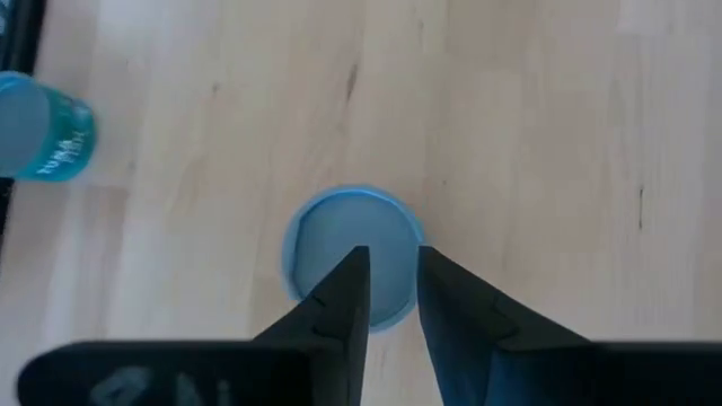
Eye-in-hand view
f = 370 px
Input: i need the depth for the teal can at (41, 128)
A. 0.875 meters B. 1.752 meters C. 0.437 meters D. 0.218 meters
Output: D.
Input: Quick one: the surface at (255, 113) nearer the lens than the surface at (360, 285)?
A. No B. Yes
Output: A.
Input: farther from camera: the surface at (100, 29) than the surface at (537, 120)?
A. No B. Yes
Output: B.
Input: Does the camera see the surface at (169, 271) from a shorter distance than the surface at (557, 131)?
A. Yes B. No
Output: B.
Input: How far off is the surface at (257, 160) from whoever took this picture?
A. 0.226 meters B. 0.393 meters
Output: A.
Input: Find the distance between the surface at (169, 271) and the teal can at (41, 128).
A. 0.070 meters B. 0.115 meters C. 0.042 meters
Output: B.
